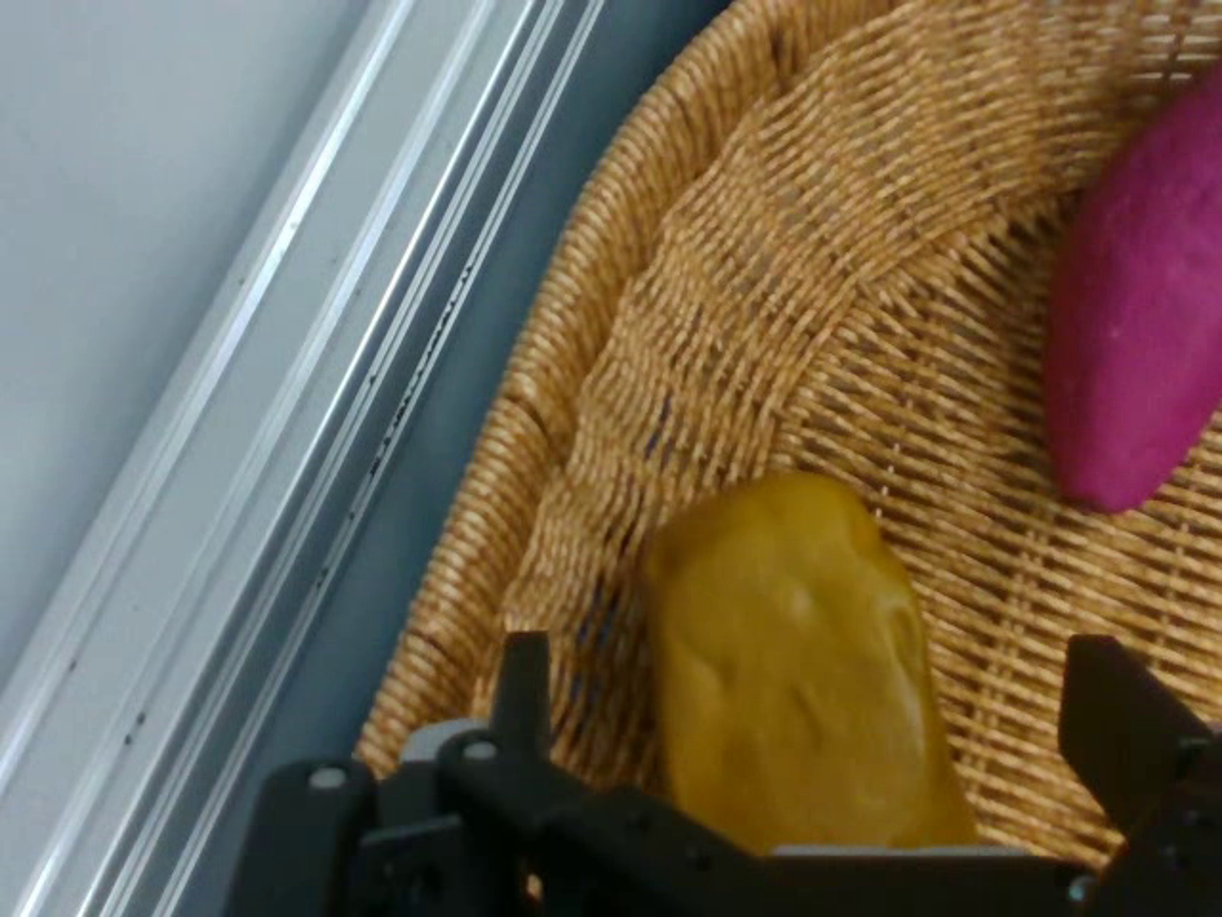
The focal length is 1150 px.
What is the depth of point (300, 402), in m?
0.368
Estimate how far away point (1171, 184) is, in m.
0.237
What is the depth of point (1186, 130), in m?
0.240
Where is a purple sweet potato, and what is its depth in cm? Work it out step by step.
Position in the image: (1146, 325)
Edges: (1132, 142), (1132, 507)
Size in the image = 507 - 142 = 365 px
Physical size: about 7.8 cm
Depth = focal length * physical size / size in the image = 1150 * 7.8 / 365 = 24.6 cm
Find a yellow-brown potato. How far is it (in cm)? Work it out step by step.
Position in the image: (793, 574)
Edges: (657, 714), (927, 645)
Size in the image = sqrt((927 - 657)^2 + (714 - 645)^2) = 279 px
Physical size: about 5.1 cm
Depth = focal length * physical size / size in the image = 1150 * 5.1 / 279 = 21.0 cm
